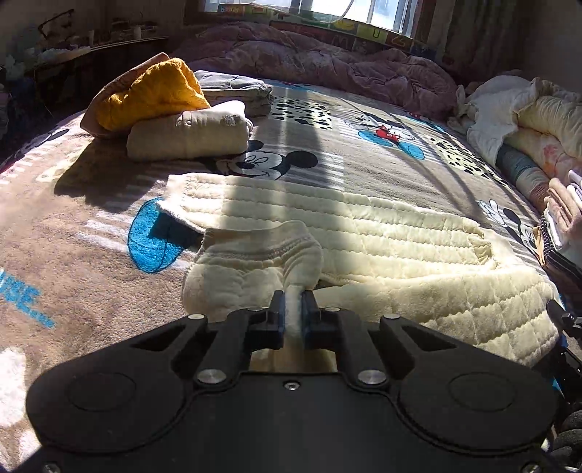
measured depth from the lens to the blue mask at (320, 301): not found
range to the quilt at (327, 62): 114.8 cm
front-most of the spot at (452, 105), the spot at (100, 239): the spot at (100, 239)
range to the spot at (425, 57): 124.7 cm
